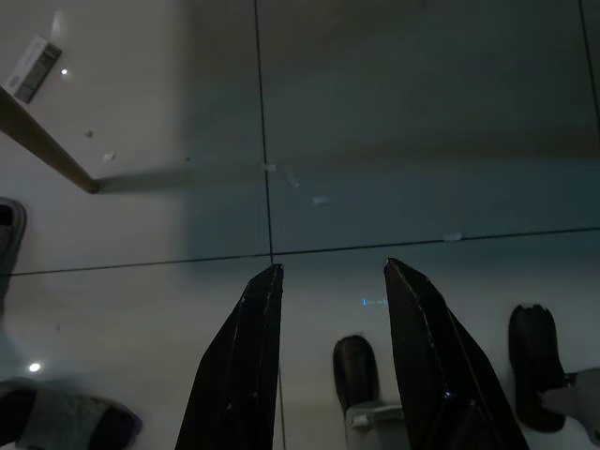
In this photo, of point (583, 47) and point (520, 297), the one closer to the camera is point (520, 297).
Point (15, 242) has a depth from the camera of 0.707m.
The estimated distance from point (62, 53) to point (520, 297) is 0.979m.
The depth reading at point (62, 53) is 0.765m.
